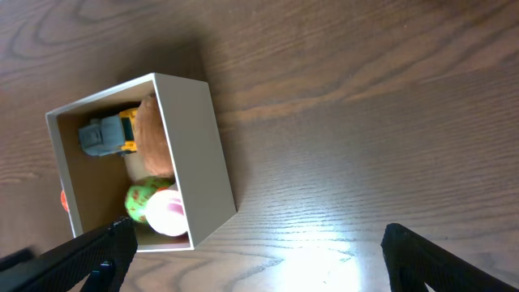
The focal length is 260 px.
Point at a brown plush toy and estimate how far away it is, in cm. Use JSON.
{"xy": [150, 135], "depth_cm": 29.5}
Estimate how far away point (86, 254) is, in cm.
7.2
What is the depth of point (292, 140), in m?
0.327
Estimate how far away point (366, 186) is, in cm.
30.1
